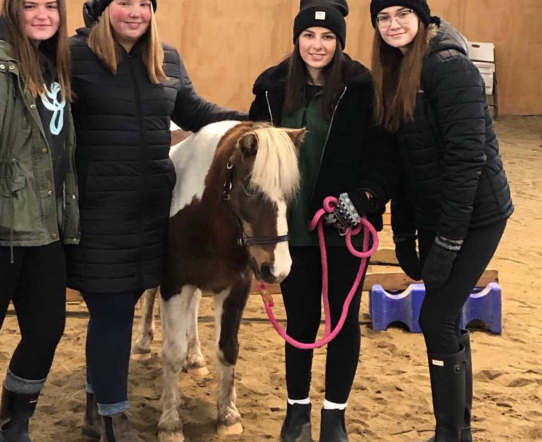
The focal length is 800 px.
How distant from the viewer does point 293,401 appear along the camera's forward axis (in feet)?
9.15

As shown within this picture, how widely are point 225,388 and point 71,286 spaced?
788 millimetres

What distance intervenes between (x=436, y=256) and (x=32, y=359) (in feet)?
4.16

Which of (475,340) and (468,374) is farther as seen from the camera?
(475,340)

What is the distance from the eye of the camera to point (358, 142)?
251 cm

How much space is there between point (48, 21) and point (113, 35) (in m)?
0.25

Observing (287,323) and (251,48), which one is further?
(251,48)

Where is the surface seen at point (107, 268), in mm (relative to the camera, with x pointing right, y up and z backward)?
(-506, -146, -2500)

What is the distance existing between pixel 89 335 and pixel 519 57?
1055 centimetres

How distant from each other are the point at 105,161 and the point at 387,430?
1.44 metres

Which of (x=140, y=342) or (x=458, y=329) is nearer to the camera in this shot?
(x=458, y=329)

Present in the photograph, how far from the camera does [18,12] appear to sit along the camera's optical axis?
221 centimetres

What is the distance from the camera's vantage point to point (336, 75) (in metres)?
2.48

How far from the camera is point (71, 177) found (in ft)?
7.86

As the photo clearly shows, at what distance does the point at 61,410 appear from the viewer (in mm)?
3107

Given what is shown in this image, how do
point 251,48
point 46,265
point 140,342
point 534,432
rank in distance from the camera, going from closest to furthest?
point 46,265
point 534,432
point 140,342
point 251,48

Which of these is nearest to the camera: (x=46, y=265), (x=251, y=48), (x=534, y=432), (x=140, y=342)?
(x=46, y=265)

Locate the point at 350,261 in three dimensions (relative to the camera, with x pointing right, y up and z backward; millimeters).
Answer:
(257, -130, -2575)

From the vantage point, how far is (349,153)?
8.26 ft

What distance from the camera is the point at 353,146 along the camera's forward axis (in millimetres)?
2512

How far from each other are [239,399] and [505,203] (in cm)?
141

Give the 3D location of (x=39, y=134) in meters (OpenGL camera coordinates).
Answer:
(-0.65, 0.24, -2.26)

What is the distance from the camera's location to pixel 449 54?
7.61 ft
